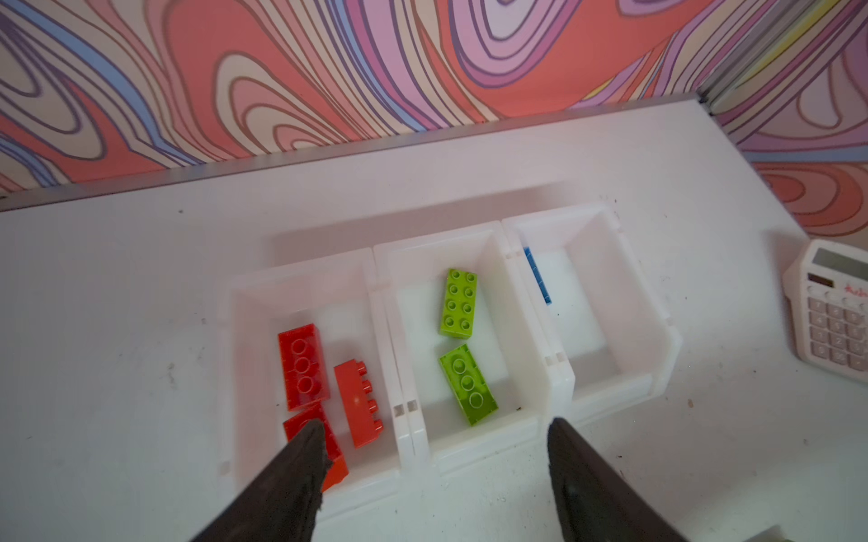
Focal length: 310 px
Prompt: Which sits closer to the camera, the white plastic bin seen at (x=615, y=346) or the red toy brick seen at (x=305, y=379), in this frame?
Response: The white plastic bin seen at (x=615, y=346) and the red toy brick seen at (x=305, y=379) differ in depth, and the closer of them is the red toy brick.

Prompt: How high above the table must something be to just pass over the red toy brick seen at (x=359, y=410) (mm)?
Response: The top of the red toy brick seen at (x=359, y=410) is 37 mm above the table.

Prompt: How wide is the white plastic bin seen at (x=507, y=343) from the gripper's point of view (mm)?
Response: Edge to edge, the white plastic bin seen at (x=507, y=343) spans 120 mm.

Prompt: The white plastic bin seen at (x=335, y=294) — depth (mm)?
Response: From the viewpoint of this photo, the white plastic bin seen at (x=335, y=294) is 295 mm away.

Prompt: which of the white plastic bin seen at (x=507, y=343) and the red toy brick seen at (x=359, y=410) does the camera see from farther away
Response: Comparing how far the white plastic bin seen at (x=507, y=343) and the red toy brick seen at (x=359, y=410) are from the camera, the farther is the white plastic bin.

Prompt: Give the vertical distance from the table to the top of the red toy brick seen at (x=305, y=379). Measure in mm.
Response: Measured up from the table, the highest point of the red toy brick seen at (x=305, y=379) is at 29 mm.

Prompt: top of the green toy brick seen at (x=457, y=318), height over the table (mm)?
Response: The top of the green toy brick seen at (x=457, y=318) is 29 mm above the table.

